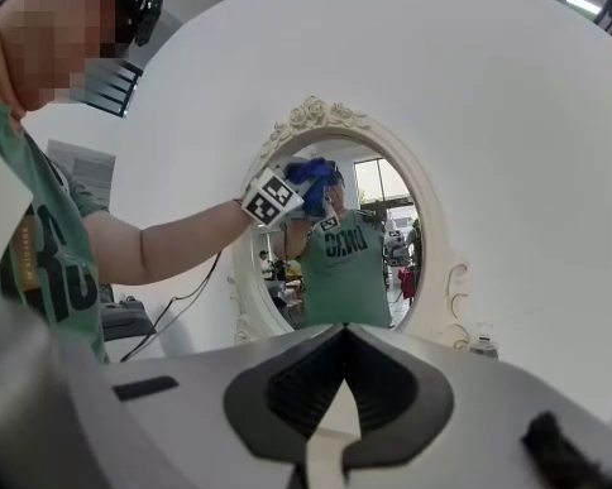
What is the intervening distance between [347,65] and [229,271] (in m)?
0.65

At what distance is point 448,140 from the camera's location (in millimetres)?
286

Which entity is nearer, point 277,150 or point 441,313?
point 441,313

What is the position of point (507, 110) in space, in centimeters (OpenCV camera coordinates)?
(42.3, -29.4, 21.3)

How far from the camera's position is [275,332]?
49.9 centimetres

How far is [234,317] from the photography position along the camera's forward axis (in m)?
0.57

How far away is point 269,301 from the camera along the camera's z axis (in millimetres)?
546

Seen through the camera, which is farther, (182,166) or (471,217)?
(182,166)

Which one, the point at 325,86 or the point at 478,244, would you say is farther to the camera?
the point at 325,86

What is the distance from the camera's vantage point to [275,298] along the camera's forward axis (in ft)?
1.81

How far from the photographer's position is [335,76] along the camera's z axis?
0.38 metres

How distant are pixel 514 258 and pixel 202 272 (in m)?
0.85

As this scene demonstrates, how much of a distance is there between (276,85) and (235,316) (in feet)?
2.27

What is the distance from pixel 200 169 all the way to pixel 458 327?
2.794 feet

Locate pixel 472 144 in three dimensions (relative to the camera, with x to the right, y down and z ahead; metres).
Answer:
(0.326, -0.202, 0.263)

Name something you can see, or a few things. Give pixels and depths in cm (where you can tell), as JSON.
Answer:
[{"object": "whole mirror", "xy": [361, 243]}, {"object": "cloth", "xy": [312, 173], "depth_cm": 42.2}]

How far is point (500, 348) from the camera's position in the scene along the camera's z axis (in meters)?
0.26

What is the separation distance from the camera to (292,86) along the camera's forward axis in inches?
17.16
